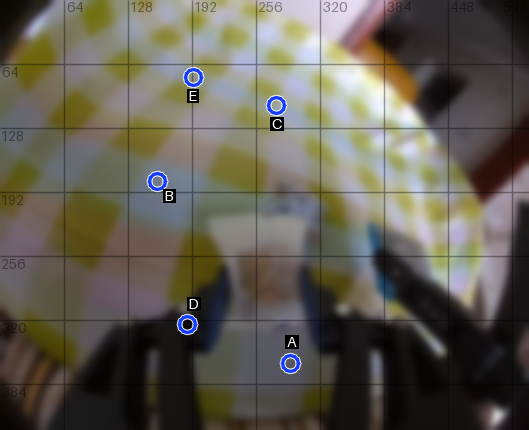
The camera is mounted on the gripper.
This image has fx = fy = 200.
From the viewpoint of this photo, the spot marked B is 16 cm away.
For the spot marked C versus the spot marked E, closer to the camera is the spot marked E.
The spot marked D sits 7 cm from the camera.
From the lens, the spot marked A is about 13 cm away.
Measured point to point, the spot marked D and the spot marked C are 35 cm apart.
